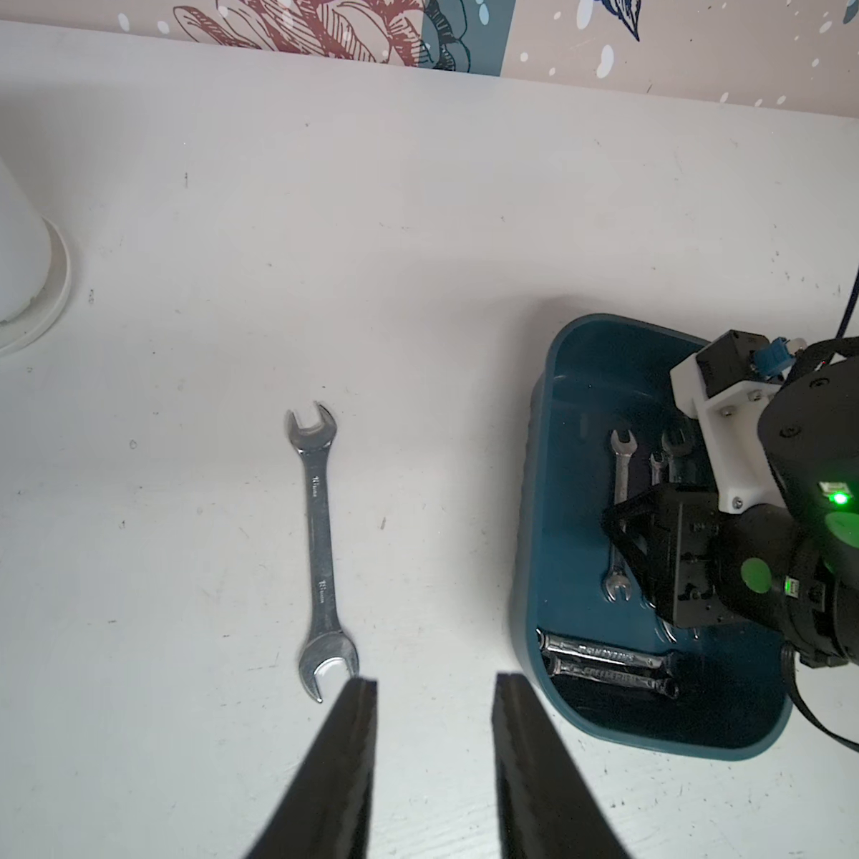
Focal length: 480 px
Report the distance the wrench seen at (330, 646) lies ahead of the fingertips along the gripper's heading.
6 inches.
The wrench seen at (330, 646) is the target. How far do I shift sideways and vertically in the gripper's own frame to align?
Left: 3 inches / down: 6 inches.
